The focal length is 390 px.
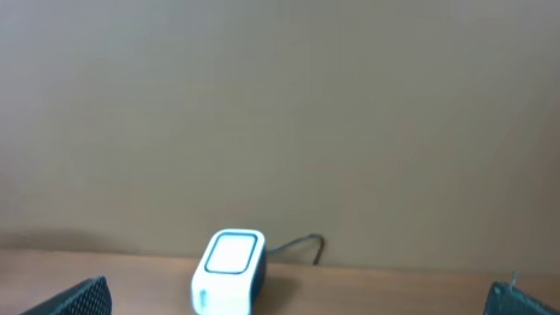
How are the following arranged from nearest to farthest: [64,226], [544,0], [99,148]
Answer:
[544,0], [99,148], [64,226]

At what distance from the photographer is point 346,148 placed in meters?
0.610

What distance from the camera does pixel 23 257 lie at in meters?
0.815

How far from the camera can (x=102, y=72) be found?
67.8 centimetres

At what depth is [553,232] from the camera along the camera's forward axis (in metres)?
0.566

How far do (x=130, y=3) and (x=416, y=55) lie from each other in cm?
45.0

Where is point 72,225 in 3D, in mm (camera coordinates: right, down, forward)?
(-418, 137, 803)

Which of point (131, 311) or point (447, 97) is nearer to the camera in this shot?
point (447, 97)

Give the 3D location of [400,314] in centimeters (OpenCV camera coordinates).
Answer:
(17.0, 22.0, 53.8)

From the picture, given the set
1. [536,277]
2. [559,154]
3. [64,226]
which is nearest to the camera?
[559,154]

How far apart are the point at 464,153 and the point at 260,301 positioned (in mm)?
381

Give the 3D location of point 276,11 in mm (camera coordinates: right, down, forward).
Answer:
(-4, -214, 571)

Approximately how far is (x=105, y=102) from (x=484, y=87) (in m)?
0.617

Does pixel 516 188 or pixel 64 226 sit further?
pixel 64 226

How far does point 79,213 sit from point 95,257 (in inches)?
3.69

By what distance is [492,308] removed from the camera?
0.293 ft

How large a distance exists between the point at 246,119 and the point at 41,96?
1.295 feet

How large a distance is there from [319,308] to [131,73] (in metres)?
0.484

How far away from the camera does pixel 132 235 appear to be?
2.528 feet

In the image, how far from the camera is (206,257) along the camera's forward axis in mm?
601

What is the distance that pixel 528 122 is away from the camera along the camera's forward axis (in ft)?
1.741

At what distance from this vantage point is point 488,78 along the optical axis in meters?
0.527
